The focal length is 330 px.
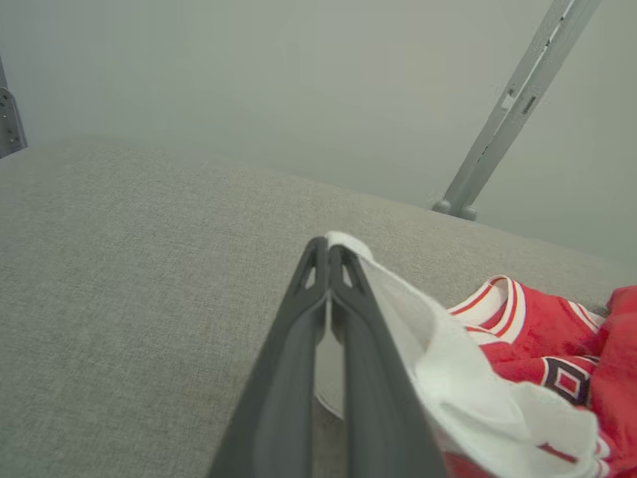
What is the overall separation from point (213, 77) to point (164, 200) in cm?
42.3

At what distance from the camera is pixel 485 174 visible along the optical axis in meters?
0.719

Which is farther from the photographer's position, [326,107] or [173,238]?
[326,107]

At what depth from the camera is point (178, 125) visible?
26.29 inches

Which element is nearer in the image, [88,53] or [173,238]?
[173,238]

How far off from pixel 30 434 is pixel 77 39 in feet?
2.303

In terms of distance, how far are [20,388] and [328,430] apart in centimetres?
15.9

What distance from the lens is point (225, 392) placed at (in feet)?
0.596

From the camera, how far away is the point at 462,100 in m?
0.620

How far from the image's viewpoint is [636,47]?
1.800 feet

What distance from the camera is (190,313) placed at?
0.212 m

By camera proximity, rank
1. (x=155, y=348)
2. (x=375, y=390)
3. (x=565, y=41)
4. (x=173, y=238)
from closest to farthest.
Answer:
(x=375, y=390), (x=155, y=348), (x=173, y=238), (x=565, y=41)

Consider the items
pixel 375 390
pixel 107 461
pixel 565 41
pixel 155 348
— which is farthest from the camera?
pixel 565 41

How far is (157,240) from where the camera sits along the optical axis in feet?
0.825

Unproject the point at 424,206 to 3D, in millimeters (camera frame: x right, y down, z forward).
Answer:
(252, -77, 772)

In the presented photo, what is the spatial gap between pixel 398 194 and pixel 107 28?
2.173 ft

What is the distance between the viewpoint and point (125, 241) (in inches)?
9.61

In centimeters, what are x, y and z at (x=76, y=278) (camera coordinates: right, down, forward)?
(-16.0, 2.6, 21.0)

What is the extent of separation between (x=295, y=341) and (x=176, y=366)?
149 mm

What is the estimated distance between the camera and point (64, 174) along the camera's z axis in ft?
0.966

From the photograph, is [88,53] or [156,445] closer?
[156,445]

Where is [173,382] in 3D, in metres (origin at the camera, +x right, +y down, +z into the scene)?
(-0.080, 0.079, 0.178)

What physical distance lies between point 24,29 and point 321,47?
55.3 centimetres
